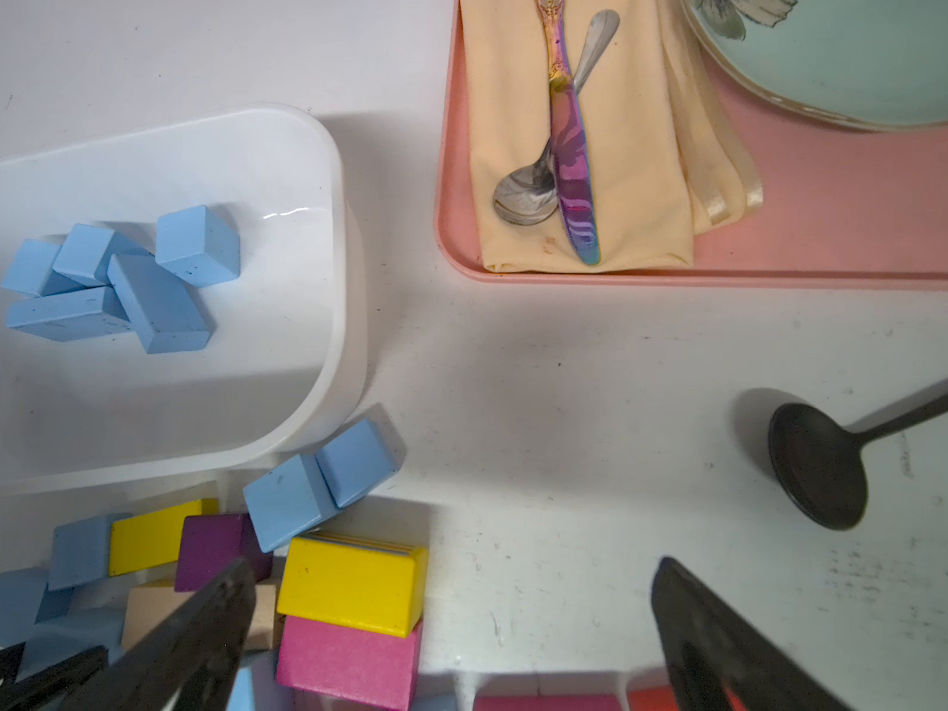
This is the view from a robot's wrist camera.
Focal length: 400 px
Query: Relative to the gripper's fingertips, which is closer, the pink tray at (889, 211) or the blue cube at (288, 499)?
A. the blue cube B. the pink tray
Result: A
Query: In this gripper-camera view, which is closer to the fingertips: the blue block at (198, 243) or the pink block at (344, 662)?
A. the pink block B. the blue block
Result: A
